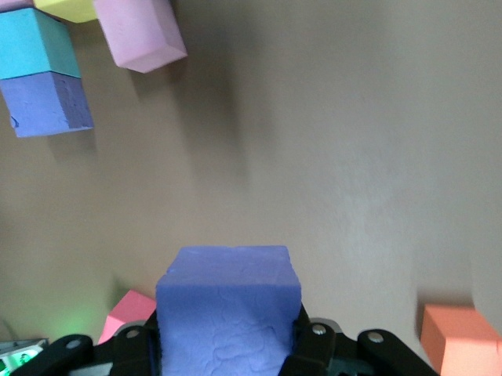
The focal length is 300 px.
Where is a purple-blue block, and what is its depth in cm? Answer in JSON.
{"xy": [229, 301], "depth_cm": 11.9}
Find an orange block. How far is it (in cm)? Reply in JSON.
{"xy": [463, 346], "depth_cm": 33.7}
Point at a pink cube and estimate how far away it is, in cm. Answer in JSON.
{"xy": [140, 27], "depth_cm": 29.4}
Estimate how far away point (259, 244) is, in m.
0.40
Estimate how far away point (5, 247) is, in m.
0.46
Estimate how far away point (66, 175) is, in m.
0.41
